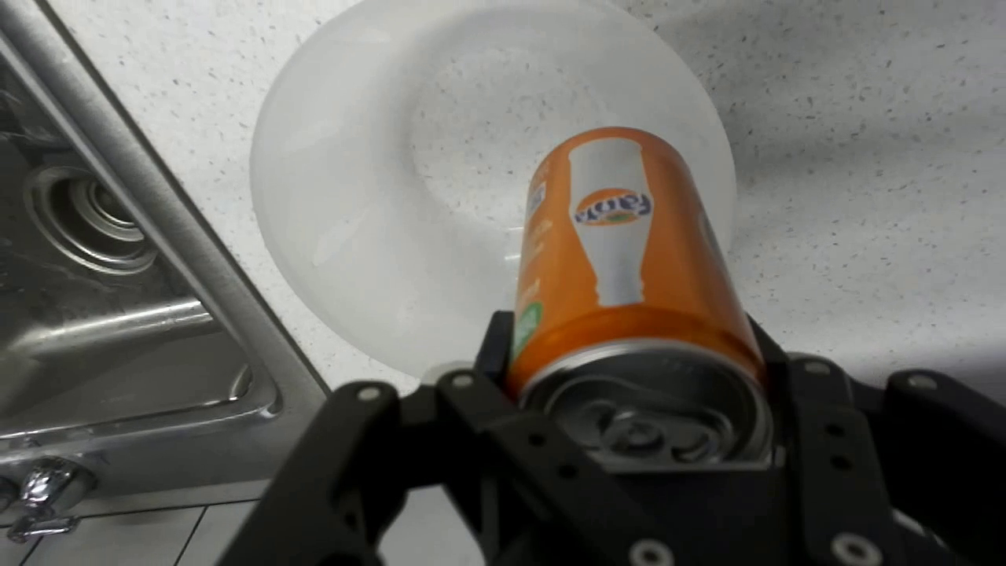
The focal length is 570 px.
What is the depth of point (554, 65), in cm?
28.3
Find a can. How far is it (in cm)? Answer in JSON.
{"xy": [637, 364], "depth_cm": 12.0}
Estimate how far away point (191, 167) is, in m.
0.334
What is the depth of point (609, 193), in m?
0.155
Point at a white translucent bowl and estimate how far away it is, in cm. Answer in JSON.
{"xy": [431, 93], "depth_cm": 29.5}
